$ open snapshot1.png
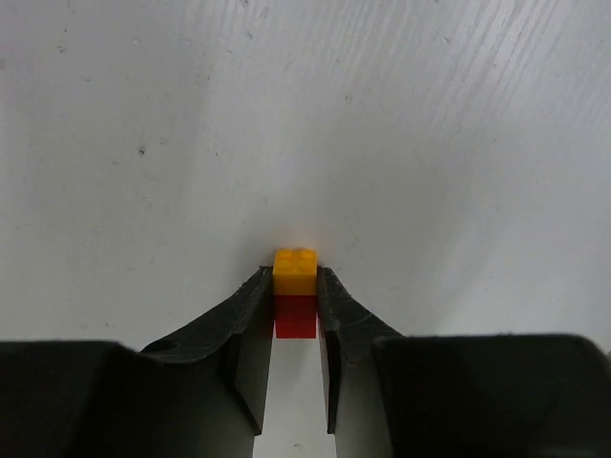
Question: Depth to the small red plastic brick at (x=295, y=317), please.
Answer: Around 14.2 centimeters

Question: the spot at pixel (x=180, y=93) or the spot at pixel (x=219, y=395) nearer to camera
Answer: The spot at pixel (x=219, y=395)

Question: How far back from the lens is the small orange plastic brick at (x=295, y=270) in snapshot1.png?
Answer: Around 13.5 centimeters

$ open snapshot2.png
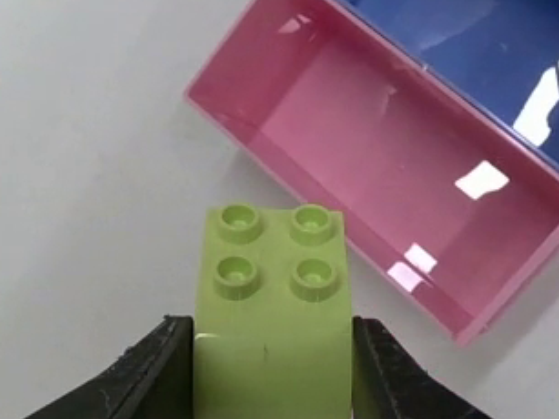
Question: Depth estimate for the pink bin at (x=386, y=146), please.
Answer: Around 35.8 centimeters

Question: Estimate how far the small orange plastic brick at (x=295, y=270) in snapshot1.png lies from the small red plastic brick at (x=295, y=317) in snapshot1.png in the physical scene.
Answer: Around 2.0 centimeters

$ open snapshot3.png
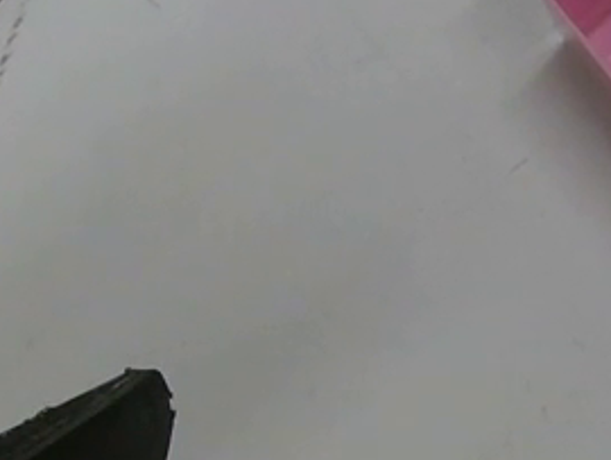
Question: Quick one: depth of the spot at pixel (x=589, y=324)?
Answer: Around 38.5 centimeters

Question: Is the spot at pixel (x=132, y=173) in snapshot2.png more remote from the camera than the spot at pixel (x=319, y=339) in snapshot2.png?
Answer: Yes

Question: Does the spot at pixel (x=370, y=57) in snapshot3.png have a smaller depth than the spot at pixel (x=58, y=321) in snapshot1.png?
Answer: No

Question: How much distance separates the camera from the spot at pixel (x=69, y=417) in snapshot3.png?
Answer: Around 12.3 centimeters

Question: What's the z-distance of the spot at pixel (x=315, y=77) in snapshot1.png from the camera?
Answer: Around 12.0 centimeters

